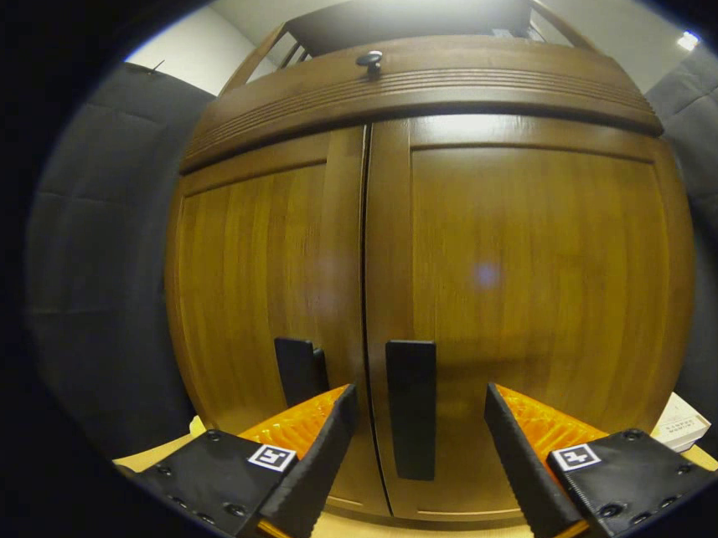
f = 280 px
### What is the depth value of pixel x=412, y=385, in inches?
6.1 inches, roughly.

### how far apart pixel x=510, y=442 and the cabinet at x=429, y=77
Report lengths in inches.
It's about 11.4 inches.

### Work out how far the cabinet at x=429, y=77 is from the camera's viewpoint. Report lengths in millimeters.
The camera is 172 millimeters from the cabinet at x=429, y=77.

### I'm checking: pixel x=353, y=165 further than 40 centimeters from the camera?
no

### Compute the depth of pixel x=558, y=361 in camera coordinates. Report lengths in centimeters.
About 13.8 centimeters from the camera.

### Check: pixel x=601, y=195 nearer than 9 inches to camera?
yes

